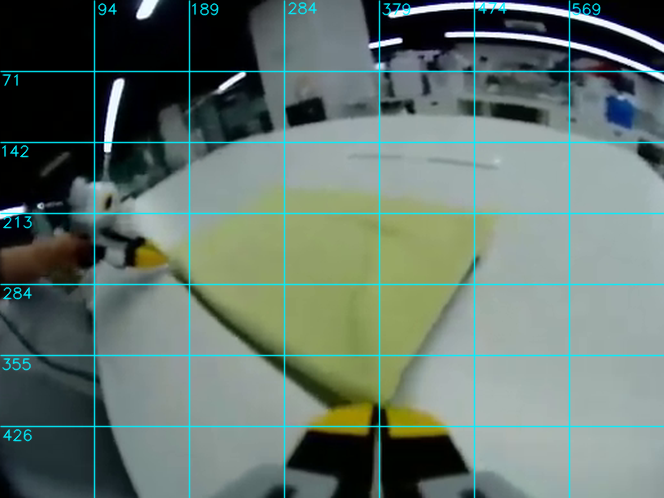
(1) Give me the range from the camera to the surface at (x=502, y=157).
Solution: 0.400 meters
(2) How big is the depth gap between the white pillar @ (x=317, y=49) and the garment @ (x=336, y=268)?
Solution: 2.057 meters
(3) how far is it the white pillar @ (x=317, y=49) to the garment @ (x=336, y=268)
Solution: 2.952 meters
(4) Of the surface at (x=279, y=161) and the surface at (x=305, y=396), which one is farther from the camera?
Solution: the surface at (x=279, y=161)
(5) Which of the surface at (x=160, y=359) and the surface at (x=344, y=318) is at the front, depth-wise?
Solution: the surface at (x=344, y=318)
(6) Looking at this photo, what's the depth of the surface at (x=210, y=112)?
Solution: 5.127 meters
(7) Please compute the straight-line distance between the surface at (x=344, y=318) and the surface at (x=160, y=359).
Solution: 0.178 meters
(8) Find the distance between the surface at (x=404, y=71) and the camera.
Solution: 2.025 meters
